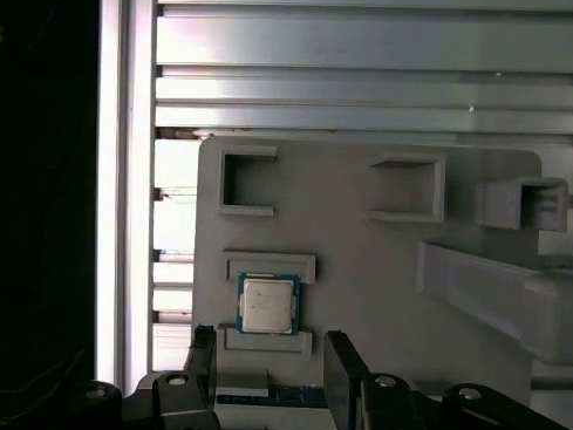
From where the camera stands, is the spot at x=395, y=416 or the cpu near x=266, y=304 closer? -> The spot at x=395, y=416 is closest.
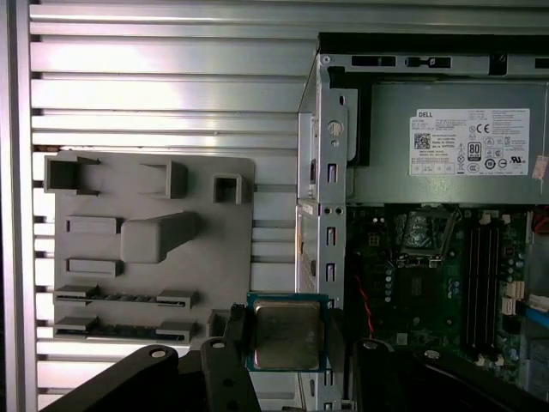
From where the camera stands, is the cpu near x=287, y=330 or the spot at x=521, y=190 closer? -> The cpu near x=287, y=330 is closest.
